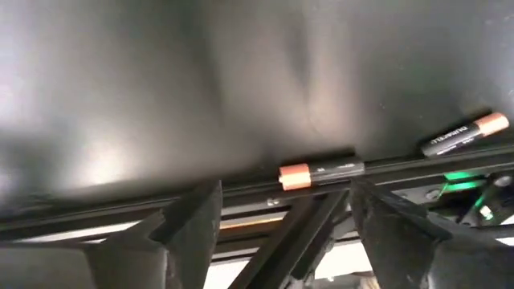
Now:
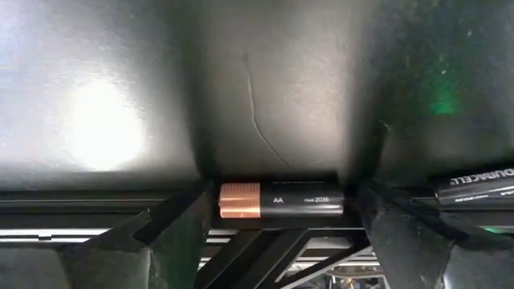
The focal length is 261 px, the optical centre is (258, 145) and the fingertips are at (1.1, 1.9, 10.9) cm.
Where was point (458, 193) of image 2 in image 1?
[438, 148]
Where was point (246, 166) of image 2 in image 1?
[297, 150]
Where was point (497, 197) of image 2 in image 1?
[461, 145]
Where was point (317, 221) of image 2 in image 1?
[349, 184]
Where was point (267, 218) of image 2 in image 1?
[315, 186]
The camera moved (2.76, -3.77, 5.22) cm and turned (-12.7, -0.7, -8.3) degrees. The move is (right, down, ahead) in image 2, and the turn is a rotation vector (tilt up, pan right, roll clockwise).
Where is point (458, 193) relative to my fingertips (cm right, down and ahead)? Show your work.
Same point in image 1: (438, 148)
Lens distortion: small
Corrected for the turn = (438, 148) rotated by (12.7, 0.7, 8.3) degrees = (447, 116)
Disparity in y = 116 - 193 = -77 px
Pixels from centre = 116 - 145 = -29 px
Depth = (focal length * move down - pixels from centre * move ahead) / disparity = (261 * (-3.77) - (-29) * 5.22) / (-77) = (-983.97 - (-151.38)) / (-77) = -832.59 / (-77) = 10.8 cm
Right of the camera = (x - centre x) * depth / focal length = (458 - 258) * 10.8 / 261 = 8.3 cm
Down from the camera = (y - centre y) * depth / focal length = (193 - 145) * 10.8 / 261 = 2.0 cm
Offset = (right, down, depth) - fingertips = (8.3, 2.0, 10.8) - (1.1, 1.9, 10.9) = (7.2, 0.1, -0.1) cm
Between the fingers? no
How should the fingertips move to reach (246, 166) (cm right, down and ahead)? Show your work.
Same point in image 1: (297, 150)
Lens distortion: small
Corrected for the turn = (297, 150) rotated by (12.7, 0.7, 8.3) degrees = (304, 98)
Disparity in y = 98 - 166 = -68 px
Pixels from centre = 98 - 145 = -47 px
Depth = (focal length * move down - pixels from centre * move ahead) / disparity = (261 * (-3.77) - (-47) * 5.22) / (-68) = (-983.97 - (-245.34)) / (-68) = -738.63 / (-68) = 10.9 cm
Right of the camera = (x - centre x) * depth / focal length = (246 - 258) * 10.9 / 261 = -0.5 cm
Down from the camera = (y - centre y) * depth / focal length = (166 - 145) * 10.9 / 261 = 0.9 cm
Offset = (right, down, depth) - fingertips = (-0.5, 0.9, 10.9) - (1.1, 1.9, 10.9) = (-1.6, -1.0, 0.0) cm
Between the fingers? yes
